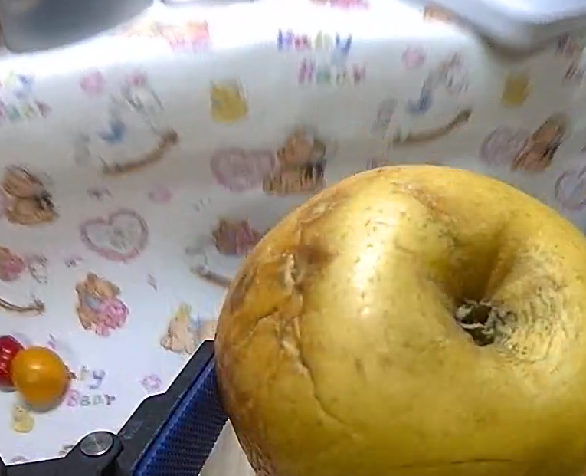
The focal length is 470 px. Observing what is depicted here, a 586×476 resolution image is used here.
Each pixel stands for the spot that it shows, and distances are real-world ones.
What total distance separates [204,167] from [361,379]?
155 millimetres

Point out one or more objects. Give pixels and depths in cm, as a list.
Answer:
- large yellow apple (423, 360): 6.7 cm
- bear-print cloth (106, 179): 20.0 cm
- orange cherry tomato (37, 376): 20.4 cm

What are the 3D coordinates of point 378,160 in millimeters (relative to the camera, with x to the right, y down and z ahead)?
(40, -37, 217)

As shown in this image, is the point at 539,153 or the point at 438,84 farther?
the point at 539,153

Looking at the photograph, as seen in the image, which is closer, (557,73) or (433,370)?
(433,370)

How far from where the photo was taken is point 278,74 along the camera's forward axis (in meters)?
0.18

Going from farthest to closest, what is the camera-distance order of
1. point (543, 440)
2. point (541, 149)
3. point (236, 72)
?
point (541, 149), point (236, 72), point (543, 440)

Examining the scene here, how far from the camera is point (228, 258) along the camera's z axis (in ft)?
0.80

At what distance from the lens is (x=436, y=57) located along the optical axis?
183 millimetres

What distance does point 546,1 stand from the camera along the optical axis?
16.5 cm

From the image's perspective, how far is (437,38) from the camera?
0.590 feet

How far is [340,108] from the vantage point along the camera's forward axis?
0.636 ft

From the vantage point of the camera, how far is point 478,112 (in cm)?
20.4

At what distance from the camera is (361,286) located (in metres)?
0.07

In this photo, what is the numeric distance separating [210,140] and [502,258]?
0.478 feet

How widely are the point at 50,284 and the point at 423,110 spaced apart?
0.702 feet

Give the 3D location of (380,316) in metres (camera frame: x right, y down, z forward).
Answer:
(0.013, 0.012, 0.070)

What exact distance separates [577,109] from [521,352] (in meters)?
0.20
